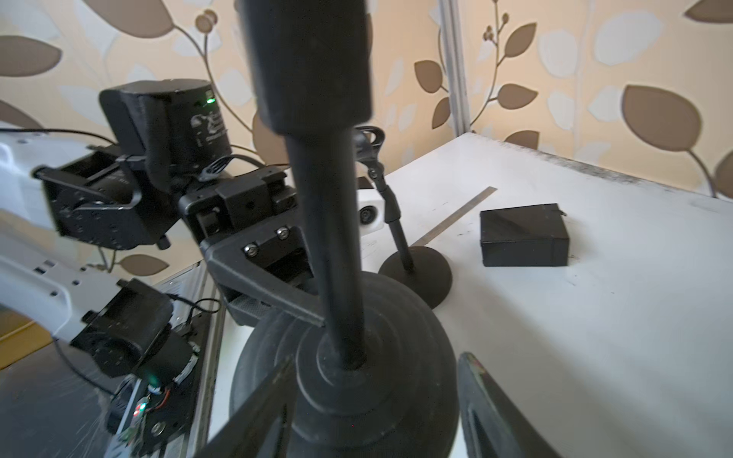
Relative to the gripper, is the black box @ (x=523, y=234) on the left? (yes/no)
No
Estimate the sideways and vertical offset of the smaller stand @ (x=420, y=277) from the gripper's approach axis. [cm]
right 6.8, then down 14.5
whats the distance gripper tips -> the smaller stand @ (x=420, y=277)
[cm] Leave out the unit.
29.0
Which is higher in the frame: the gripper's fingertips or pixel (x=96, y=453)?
The gripper's fingertips
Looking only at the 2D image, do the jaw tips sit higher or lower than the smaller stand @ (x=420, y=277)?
Lower
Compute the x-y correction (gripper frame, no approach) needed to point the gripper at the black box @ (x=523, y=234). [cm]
right 19.4, then down 7.3
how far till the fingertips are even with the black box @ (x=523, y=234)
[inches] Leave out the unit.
9.1
